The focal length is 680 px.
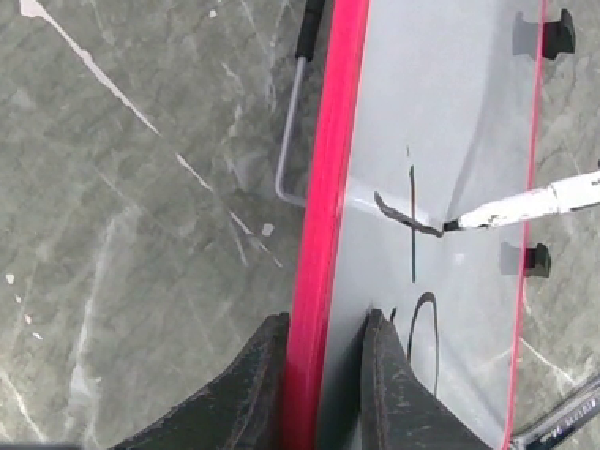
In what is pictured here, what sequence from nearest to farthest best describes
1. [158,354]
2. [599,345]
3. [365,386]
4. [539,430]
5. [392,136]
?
[365,386] → [392,136] → [158,354] → [539,430] → [599,345]

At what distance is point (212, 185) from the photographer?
369 millimetres

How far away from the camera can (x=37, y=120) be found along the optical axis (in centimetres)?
34.7

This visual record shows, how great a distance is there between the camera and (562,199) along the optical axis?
0.190m

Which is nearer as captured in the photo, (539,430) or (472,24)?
(472,24)

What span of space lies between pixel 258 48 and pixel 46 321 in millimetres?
183

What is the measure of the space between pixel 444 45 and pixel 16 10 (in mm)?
249

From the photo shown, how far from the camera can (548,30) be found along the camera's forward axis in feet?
1.382

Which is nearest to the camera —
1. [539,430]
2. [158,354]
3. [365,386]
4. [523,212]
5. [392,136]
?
[365,386]

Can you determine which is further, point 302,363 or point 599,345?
point 599,345

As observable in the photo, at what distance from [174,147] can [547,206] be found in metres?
0.223

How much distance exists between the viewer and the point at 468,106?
0.214 meters

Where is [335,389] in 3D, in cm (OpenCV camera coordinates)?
(0.7, 3.0, 12.3)

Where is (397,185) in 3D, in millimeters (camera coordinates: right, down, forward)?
(23, -9, 156)

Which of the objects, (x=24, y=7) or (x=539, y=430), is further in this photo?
(x=539, y=430)

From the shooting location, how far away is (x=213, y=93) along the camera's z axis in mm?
377

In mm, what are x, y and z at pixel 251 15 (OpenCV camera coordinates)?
(-26, -117, 390)

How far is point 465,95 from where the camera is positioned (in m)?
0.211

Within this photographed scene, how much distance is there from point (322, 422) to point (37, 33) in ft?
0.985

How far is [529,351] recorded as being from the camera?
1.355 feet

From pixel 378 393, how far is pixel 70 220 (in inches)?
10.92

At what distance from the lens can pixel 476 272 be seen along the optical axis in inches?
9.44

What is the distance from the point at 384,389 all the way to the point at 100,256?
0.887ft
